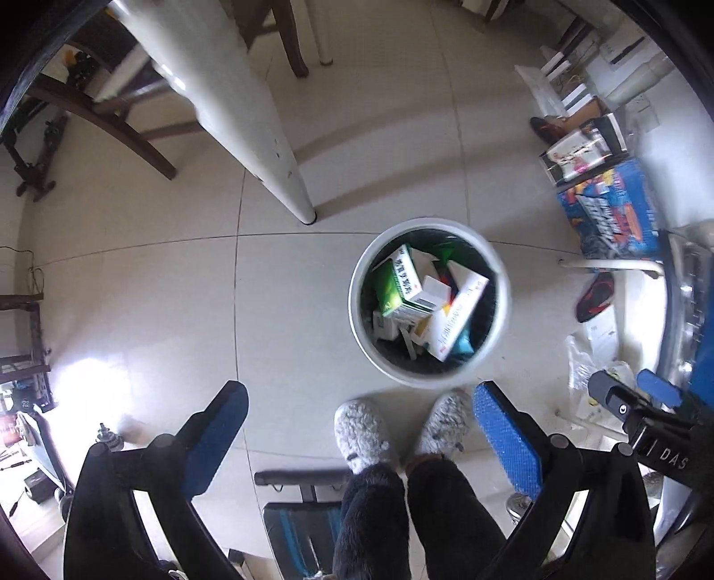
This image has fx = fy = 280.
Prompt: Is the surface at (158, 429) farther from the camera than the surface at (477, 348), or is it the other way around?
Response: surface at (158, 429)

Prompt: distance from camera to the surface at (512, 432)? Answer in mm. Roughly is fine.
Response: 82

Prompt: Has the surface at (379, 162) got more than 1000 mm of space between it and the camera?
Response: no

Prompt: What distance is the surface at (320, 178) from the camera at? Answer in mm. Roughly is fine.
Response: 661

